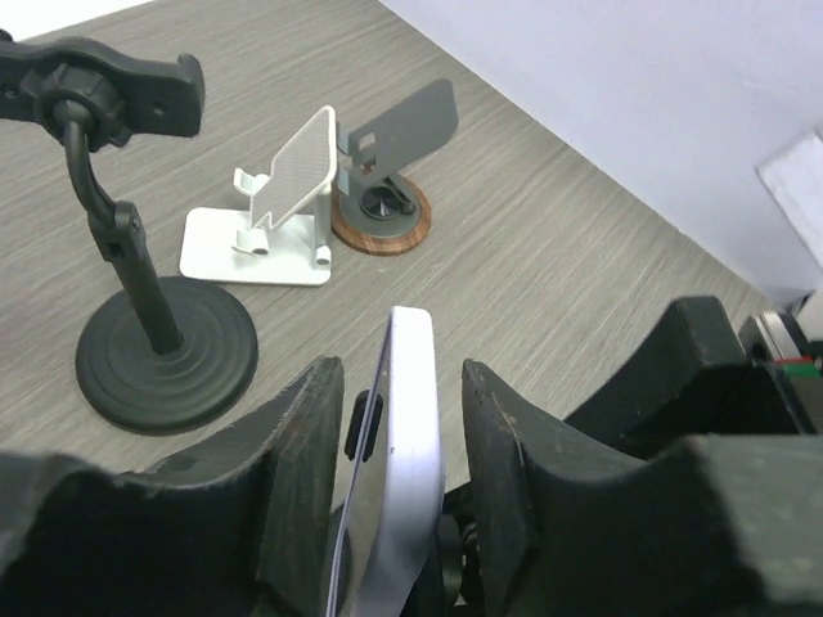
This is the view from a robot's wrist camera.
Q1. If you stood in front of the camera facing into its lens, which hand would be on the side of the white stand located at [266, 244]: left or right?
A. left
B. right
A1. B. right

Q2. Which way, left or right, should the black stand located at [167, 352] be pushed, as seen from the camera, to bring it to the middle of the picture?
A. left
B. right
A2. B. right

